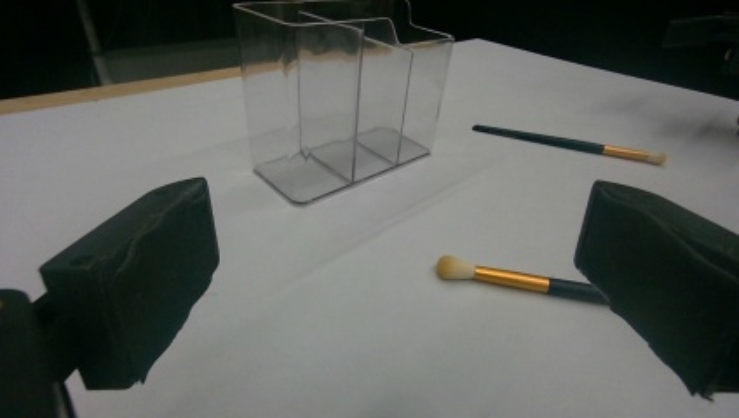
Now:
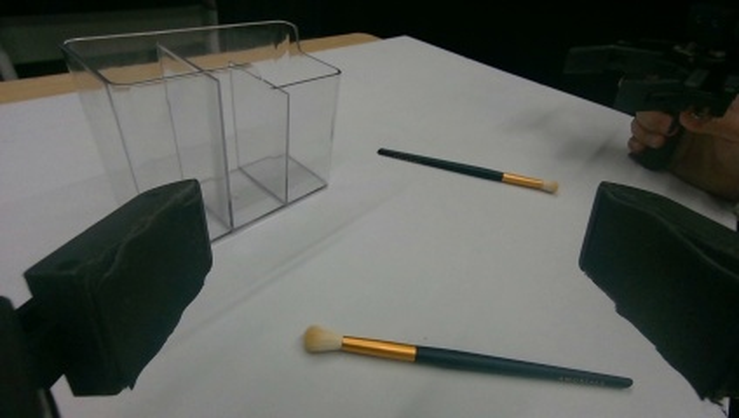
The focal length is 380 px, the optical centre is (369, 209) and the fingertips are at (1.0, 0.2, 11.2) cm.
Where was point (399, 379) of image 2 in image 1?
[532, 309]
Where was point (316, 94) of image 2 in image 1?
[433, 57]
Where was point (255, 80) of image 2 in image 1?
[383, 46]
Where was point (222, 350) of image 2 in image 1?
[361, 273]
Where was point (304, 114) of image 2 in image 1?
[421, 76]
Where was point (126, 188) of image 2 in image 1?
[266, 148]
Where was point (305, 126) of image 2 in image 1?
[420, 89]
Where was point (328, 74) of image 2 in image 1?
[442, 40]
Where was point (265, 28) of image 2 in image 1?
[386, 3]
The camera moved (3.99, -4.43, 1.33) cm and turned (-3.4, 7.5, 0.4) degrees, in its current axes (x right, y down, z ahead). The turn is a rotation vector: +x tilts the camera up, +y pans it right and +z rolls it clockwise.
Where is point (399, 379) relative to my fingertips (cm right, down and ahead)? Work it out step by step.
Match in image 1: (532, 309)
Lens distortion: small
With the camera's turn undone = (532, 309) rotated by (3.4, -7.5, -0.4) degrees = (475, 280)
Shift in y = 280 - 379 = -99 px
Pixels from centre = 280 - 209 = 71 px
Depth = (focal length × move down - pixels from centre × move ahead) / shift = (380 × (-4.43) - 71 × 1.33) / (-99) = (-1683.4 - 94.43) / (-99) = -1777.83 / (-99) = 18.0 cm
Right of the camera = (x - centre x) × depth / focal length = (399 - 369) × 18.0 / 380 = 1.4 cm
Down from the camera = (y - centre y) × depth / focal length = (379 - 209) × 18.0 / 380 = 8.1 cm
Offset = (right, down, depth) - fingertips = (1.4, 8.1, 18.0) - (1.0, 0.2, 11.2) = (0.4, 7.9, 6.8) cm
Between the fingers? no
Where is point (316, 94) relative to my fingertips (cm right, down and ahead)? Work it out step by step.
Match in image 1: (433, 57)
Lens distortion: small
With the camera's turn undone = (433, 57) rotated by (3.4, -7.5, -0.4) degrees = (382, 32)
Shift in x = 382 - 316 = 66 px
Pixels from centre = 382 - 369 = 13 px
Depth = (focal length × move right - pixels from centre × move ahead) / shift = (380 × 3.99 - 13 × 1.33) / 66 = (1516.2 - 17.29) / 66 = 1498.91 / 66 = 22.7 cm
Right of the camera = (x - centre x) × depth / focal length = (316 - 369) × 22.7 / 380 = -3.2 cm
Down from the camera = (y - centre y) × depth / focal length = (94 - 209) × 22.7 / 380 = -6.9 cm
Offset = (right, down, depth) - fingertips = (-3.2, -6.9, 22.7) - (1.0, 0.2, 11.2) = (-4.2, -7.1, 11.5) cm
Between the fingers? no
